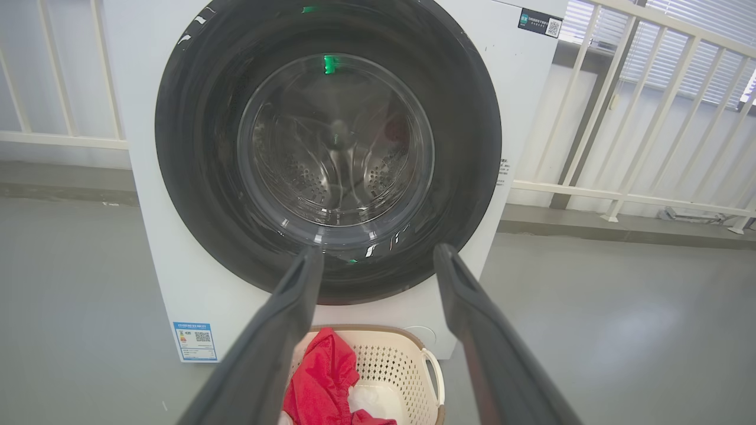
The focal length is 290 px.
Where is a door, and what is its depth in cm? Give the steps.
Position in the image: (466, 148)
Edges: (157, 152), (500, 152)
Size in the image = 500 - 157 = 343 px
Actual size: about 45.9 cm
Depth = focal length * actual size / size in the image = 290 * 45.9 / 343 = 38.8 cm
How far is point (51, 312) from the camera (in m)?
0.645
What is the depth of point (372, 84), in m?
0.394
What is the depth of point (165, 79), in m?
0.335
